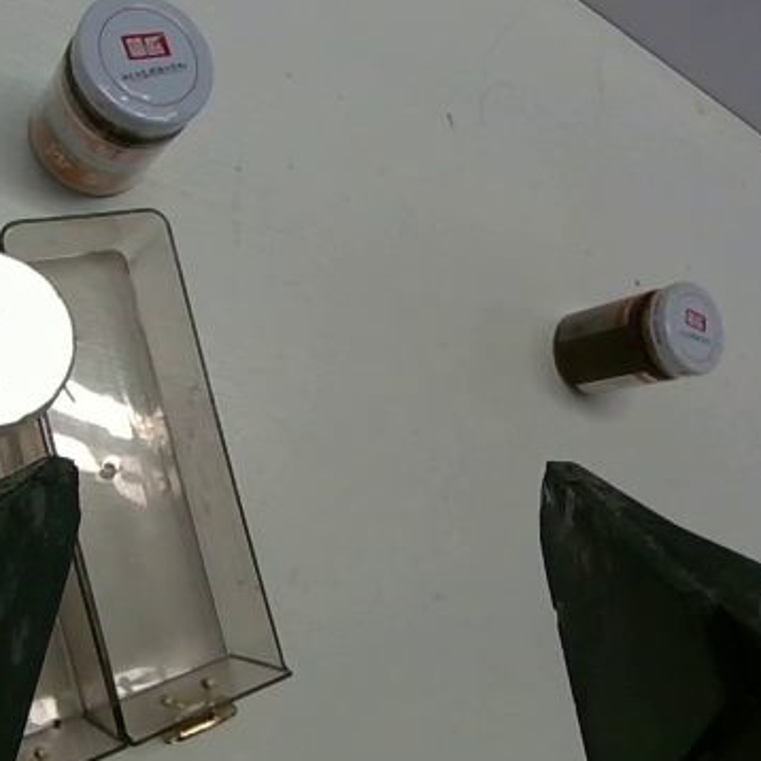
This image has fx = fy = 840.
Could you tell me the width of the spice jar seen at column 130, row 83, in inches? 2.3 inches or so.
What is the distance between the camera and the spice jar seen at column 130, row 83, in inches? Around 14.0 inches.
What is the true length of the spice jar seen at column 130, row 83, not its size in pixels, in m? Somewhere around 0.102 metres.
